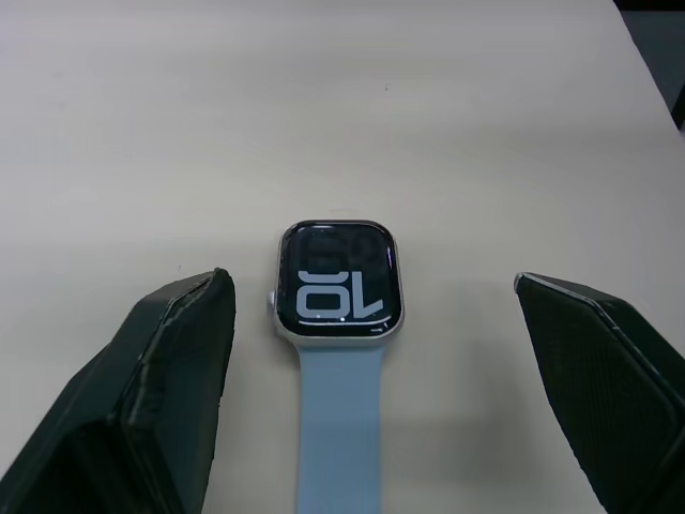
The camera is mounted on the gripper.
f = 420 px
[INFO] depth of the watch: 121 millimetres
